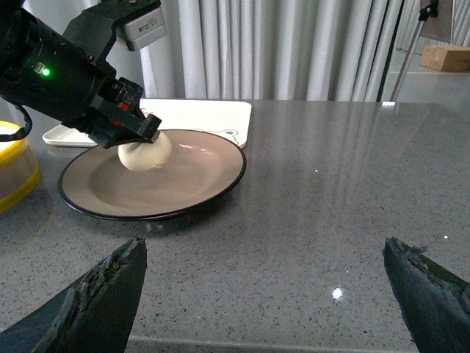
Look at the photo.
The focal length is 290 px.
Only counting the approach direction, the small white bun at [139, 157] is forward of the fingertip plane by 24.1 centimeters.
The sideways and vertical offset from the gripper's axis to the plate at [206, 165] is 4.9 centimeters left and 11.8 centimeters down.
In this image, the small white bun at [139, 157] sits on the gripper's left.
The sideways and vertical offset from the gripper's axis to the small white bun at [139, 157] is 12.3 centimeters left and 8.3 centimeters down.
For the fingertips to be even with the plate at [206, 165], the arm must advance 29.1 centimeters.
